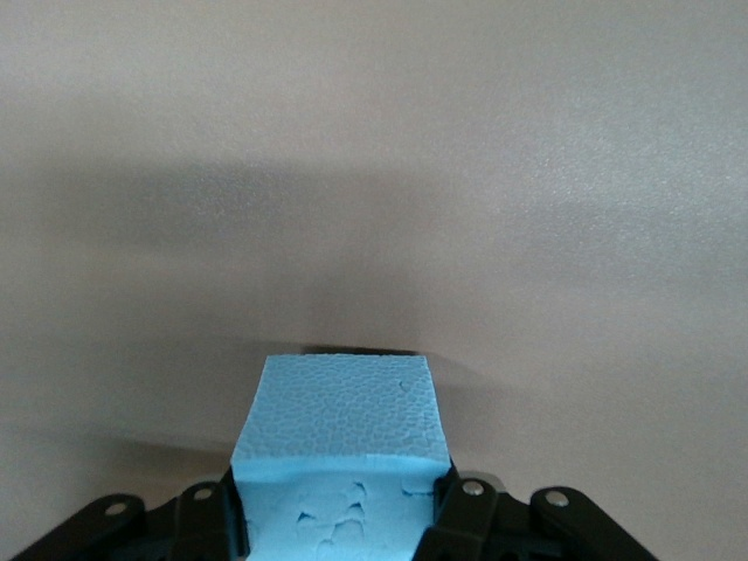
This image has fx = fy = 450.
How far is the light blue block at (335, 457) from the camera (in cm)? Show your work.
Physical size: about 5.8 cm
Edge pixels: (233, 457), (449, 457)
Size in the image = 449 - 233 = 216 px
Distance = focal length * physical size / size in the image = 450 * 5.8 / 216 = 12.1 cm
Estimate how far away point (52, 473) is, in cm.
21.3
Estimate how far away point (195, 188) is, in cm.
17.8
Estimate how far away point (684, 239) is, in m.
0.159
